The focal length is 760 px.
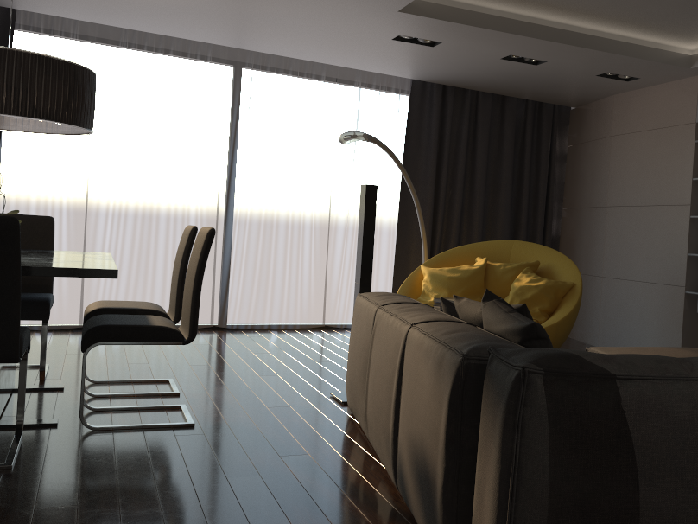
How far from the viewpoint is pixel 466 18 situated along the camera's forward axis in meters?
5.29

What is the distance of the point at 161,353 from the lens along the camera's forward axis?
19.2 ft

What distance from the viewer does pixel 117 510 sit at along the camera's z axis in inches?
106

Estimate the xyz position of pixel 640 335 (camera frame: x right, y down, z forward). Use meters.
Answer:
(2.65, 0.67, 6.70)

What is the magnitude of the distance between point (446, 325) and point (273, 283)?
16.1ft

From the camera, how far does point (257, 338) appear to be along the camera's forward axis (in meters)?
6.84

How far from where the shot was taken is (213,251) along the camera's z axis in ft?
23.5

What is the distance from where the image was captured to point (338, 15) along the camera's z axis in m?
5.35

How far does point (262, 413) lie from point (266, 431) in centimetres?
36

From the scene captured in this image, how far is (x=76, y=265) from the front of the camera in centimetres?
353

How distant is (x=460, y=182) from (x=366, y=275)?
3.53 m

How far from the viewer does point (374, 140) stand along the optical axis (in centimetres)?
611

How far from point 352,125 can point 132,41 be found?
2123 millimetres

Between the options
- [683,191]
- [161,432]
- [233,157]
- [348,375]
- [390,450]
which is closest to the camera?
[390,450]

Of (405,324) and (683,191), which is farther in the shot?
(683,191)

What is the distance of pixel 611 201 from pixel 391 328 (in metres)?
4.80

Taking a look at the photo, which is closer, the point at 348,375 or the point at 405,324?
the point at 405,324

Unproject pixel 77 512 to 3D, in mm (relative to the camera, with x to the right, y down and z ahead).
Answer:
(-895, 830, 2673)

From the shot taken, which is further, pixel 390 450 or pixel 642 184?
pixel 642 184

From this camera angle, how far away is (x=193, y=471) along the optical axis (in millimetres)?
3126

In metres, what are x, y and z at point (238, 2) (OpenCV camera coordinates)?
(-0.74, -1.77, 5.27)

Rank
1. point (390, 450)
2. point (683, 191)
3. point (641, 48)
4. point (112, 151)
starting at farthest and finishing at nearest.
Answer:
point (112, 151)
point (683, 191)
point (641, 48)
point (390, 450)

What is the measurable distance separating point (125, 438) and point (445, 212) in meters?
4.86
